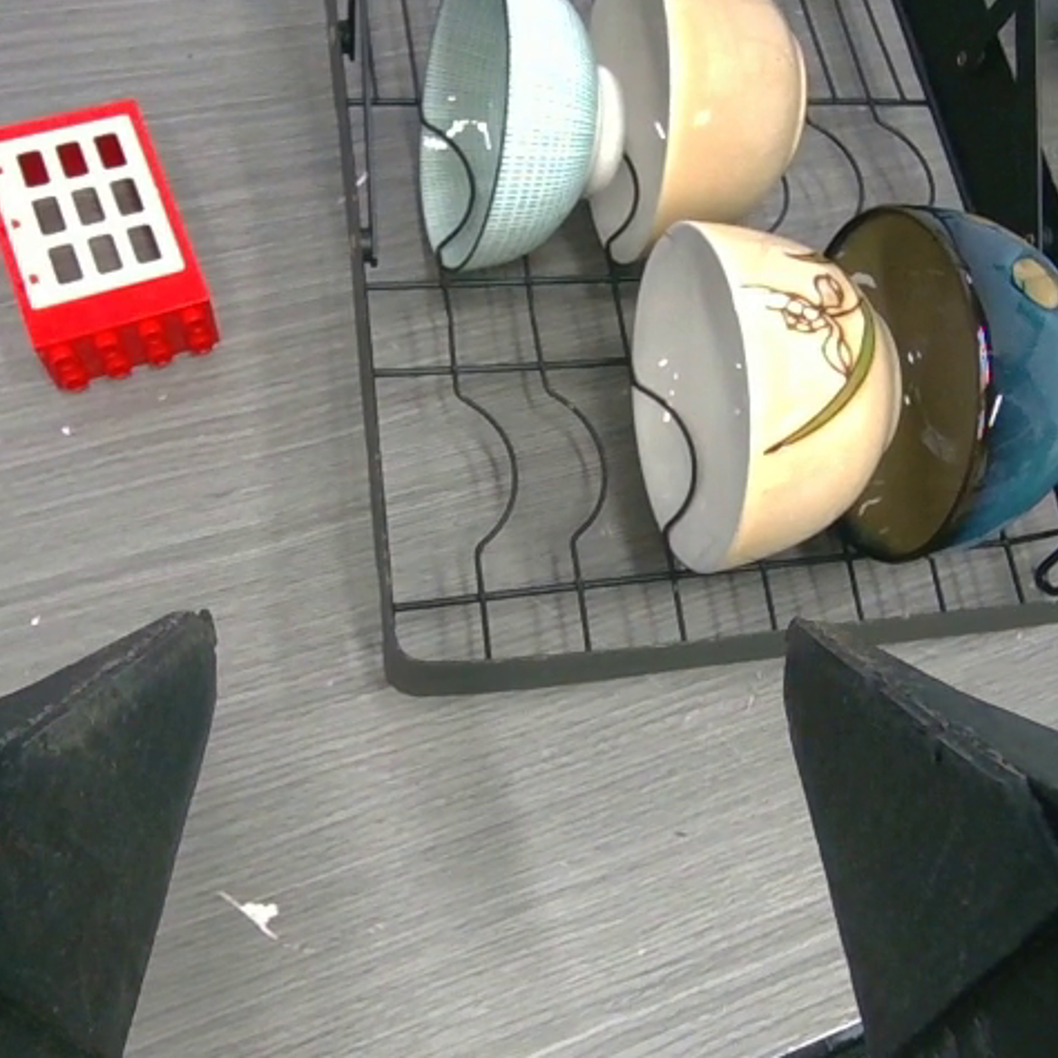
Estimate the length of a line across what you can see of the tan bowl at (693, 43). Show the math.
Real size ≈ 6.4 cm
Edges: (623, 124), (802, 124)
Size in the image = 802 - 623 = 179 px
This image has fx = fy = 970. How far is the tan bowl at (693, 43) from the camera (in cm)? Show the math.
Distance = focal length * real size / size in the image = 970 * 6.4 / 179 = 34.7 cm
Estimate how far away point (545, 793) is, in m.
0.34
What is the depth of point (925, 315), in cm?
29.1
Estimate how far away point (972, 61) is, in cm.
42.0
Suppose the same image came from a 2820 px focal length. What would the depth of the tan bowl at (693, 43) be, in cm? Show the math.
Distance = focal length * real size / size in the image = 2820 * 6.4 / 179 = 100.8 cm
